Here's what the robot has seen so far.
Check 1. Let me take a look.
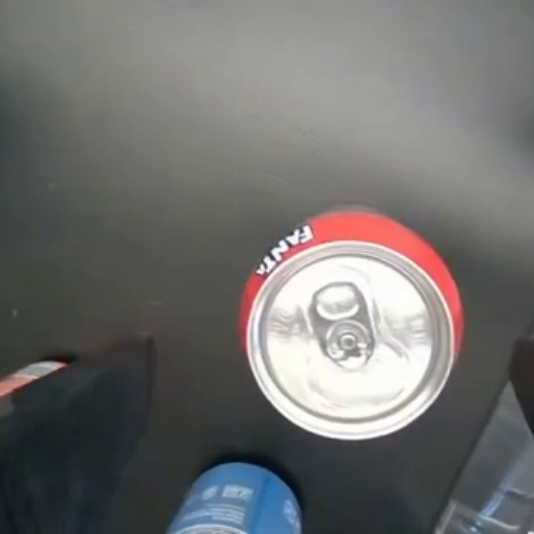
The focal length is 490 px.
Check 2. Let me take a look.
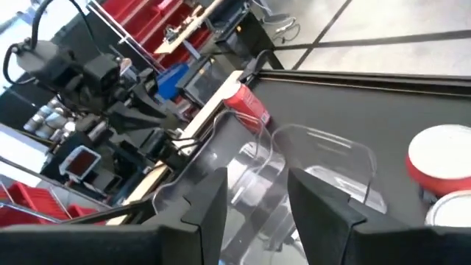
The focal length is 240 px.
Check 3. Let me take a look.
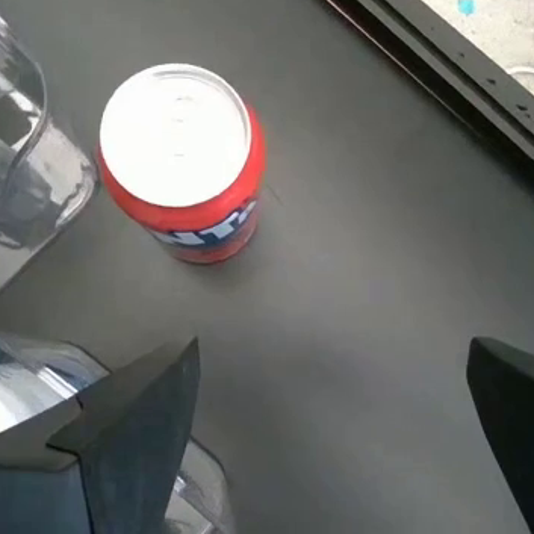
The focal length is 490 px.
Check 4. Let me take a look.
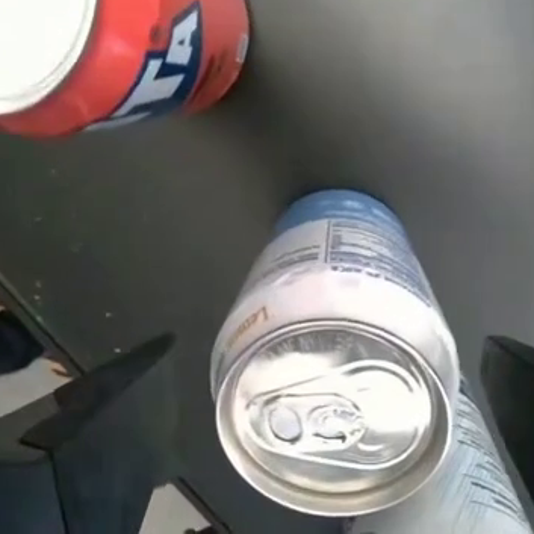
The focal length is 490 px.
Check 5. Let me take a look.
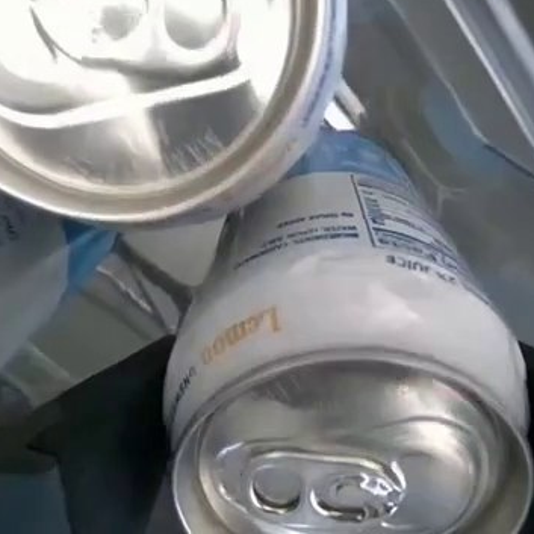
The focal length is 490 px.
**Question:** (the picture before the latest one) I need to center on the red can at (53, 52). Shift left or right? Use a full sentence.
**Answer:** Aligning the TCP with the red can at (53, 52) requires a shift to the left.

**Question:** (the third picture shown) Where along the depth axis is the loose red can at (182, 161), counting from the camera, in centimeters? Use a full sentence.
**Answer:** The camera is separated from the loose red can at (182, 161) by 17.9 cm.

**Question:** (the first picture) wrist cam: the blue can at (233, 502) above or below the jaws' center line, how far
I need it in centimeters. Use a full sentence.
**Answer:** The tool-frame vertical offset from the gripper line to the blue can at (233, 502) comes out to 13.1 cm down.

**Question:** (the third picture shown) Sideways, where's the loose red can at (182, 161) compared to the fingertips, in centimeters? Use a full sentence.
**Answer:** The arm's lateral step to align the jaws with the loose red can at (182, 161) is 5.0 cm to the left.

